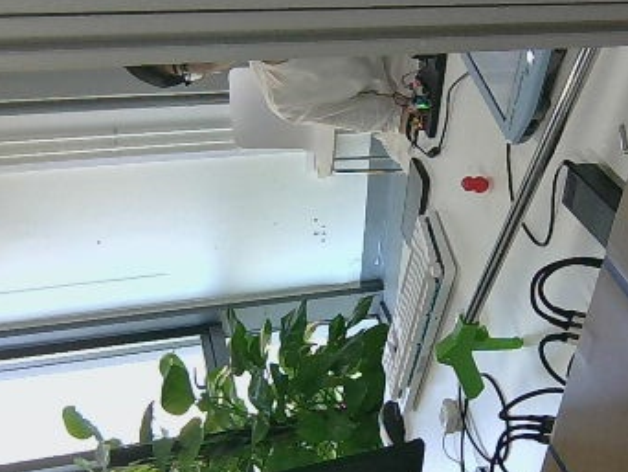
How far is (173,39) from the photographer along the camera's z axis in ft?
1.629

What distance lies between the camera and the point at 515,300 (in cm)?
107.5

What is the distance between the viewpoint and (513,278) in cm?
106.9

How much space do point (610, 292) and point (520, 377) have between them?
0.398 m

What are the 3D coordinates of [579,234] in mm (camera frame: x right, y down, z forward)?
(284, -3, 886)

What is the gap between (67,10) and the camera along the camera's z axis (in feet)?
1.561

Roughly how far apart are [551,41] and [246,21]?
196mm

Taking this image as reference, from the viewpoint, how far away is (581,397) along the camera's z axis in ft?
2.539

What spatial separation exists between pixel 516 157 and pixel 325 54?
55.1cm

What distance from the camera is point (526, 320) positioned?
1.040 m

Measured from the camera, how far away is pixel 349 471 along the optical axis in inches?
41.43

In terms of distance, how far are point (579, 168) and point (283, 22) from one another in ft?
1.453

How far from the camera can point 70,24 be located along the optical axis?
48.0 centimetres

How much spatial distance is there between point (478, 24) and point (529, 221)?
0.520 m

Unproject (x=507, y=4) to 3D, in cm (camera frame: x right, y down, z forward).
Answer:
(11.9, -14.3, 52.0)

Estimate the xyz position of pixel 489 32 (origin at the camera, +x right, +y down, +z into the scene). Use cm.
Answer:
(11.0, -12.8, 52.9)

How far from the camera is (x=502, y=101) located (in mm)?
993

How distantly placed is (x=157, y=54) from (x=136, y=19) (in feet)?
0.071
